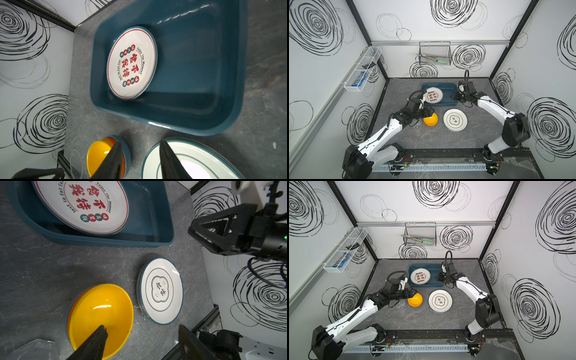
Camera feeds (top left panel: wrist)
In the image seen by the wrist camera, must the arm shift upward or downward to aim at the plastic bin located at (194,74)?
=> up
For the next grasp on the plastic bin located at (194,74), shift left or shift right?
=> right
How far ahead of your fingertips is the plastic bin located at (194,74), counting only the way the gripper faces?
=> about 139 millimeters
